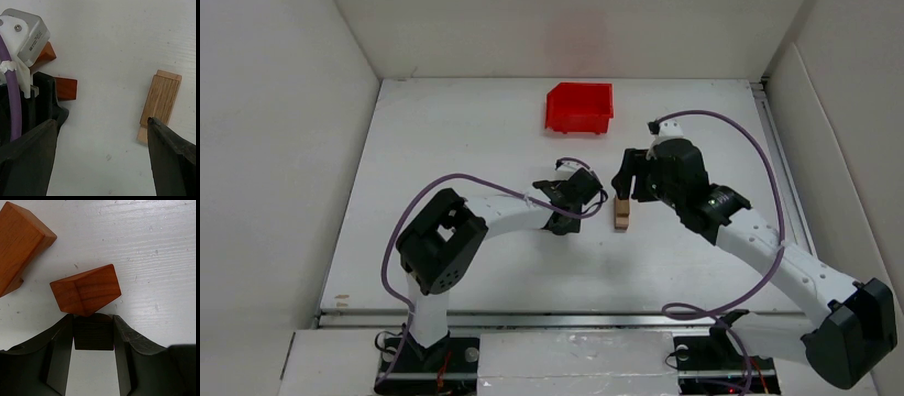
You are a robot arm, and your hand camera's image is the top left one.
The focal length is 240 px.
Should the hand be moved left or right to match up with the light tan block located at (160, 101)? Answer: right
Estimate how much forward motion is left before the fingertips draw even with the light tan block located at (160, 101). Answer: 0.084 metres
